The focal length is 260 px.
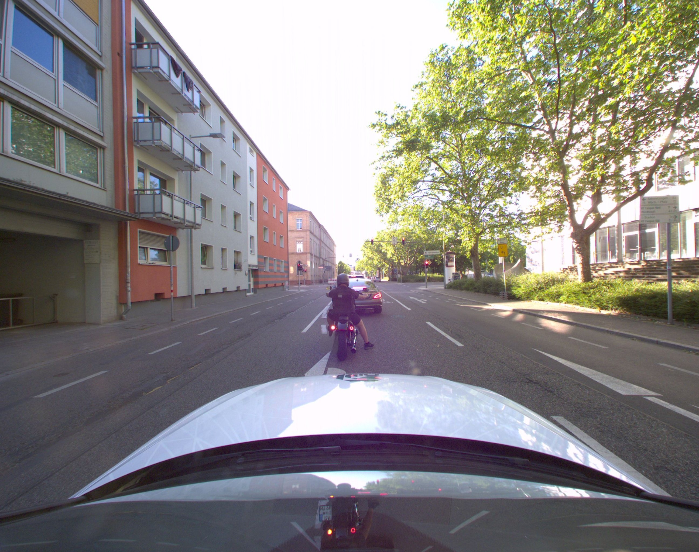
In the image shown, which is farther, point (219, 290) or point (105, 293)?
point (219, 290)

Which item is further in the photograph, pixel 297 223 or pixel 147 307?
pixel 297 223

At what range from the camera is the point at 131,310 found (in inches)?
394

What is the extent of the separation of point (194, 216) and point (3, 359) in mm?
7871

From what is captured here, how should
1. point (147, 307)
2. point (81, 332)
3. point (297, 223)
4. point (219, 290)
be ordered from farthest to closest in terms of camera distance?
point (297, 223) → point (219, 290) → point (147, 307) → point (81, 332)

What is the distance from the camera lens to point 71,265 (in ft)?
29.8

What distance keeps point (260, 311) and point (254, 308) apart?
80.6 inches

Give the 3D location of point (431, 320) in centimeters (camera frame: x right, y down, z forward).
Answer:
(260, 153, 880)

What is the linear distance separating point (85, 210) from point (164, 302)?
506cm

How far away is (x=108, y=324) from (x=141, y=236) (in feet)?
12.1

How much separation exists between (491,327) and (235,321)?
28.4ft

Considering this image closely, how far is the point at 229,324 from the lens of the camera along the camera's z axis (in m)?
9.04

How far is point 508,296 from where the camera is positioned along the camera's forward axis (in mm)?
14672

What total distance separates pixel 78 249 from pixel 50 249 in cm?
98

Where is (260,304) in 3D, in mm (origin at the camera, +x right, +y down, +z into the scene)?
(-5704, 1803, 15798)

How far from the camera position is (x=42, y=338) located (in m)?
6.94

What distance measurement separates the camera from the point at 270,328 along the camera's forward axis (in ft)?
26.7

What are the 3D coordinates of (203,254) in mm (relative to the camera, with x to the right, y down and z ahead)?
(-8873, -1172, 15384)

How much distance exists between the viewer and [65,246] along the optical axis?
9086 millimetres

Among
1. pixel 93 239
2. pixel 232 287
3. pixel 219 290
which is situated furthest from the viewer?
pixel 232 287

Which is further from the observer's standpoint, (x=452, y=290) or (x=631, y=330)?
(x=452, y=290)

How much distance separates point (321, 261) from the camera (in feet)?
200

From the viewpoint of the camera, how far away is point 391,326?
7827 mm
